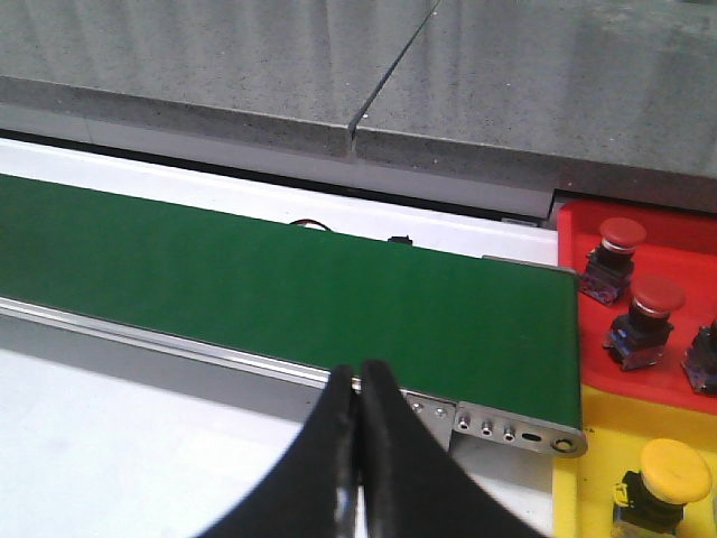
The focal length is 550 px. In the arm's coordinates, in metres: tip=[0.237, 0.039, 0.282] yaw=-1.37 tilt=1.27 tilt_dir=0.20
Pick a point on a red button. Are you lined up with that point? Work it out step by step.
Red button: at (623, 232)
Where the gripper would land if lowered straight down: below the picture
Error right in the picture ≈ 0.222 m
Error up in the picture ≈ 0.316 m
Picture right, in the arm's axes = (cos(yaw), sin(yaw)) = (cos(-1.37), sin(-1.37)) = (0.199, -0.980)
Picture up, in the arm's axes = (-sin(yaw), cos(yaw)) = (0.980, 0.199)
Move = error right · picture right + error up · picture up = 0.222 · (0.199, -0.980) + 0.316 · (0.980, 0.199) = (0.354, -0.155) m
Goal = tip + move = (0.237, 0.039) + (0.354, -0.155) = (0.591, -0.116) m
Length of the move = √(0.354² + (-0.155)²) = 0.386 m
Lined up (within 0.02 m)? 0.386 ≥ 0.02, so no
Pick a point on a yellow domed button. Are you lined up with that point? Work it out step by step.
Yellow domed button: at (676, 473)
Where the gripper would land if lowered straight down: below the picture
Error right in the picture ≈ 0.170 m
Error up in the picture ≈ 0.098 m
Picture right, in the arm's axes = (cos(yaw), sin(yaw)) = (cos(-1.37), sin(-1.37)) = (0.199, -0.980)
Picture up, in the arm's axes = (-sin(yaw), cos(yaw)) = (0.980, 0.199)
Move = error right · picture right + error up · picture up = 0.170 · (0.199, -0.980) + 0.098 · (0.980, 0.199) = (0.130, -0.147) m
Goal = tip + move = (0.237, 0.039) + (0.130, -0.147) = (0.367, -0.108) m
Length of the move = √(0.130² + (-0.147)²) = 0.196 m
Lined up (within 0.02 m)? 0.196 ≥ 0.02, so no
